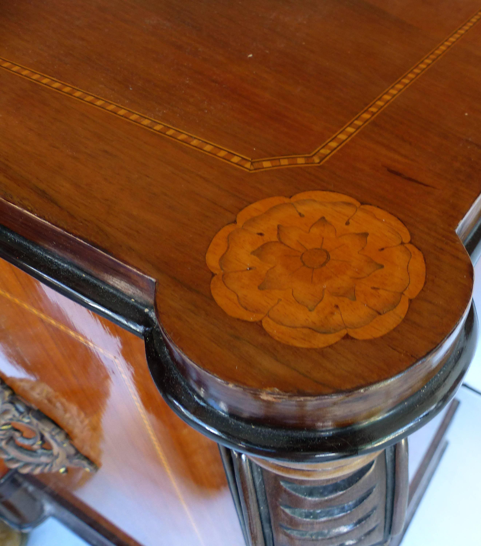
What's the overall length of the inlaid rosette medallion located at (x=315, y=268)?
90 mm.
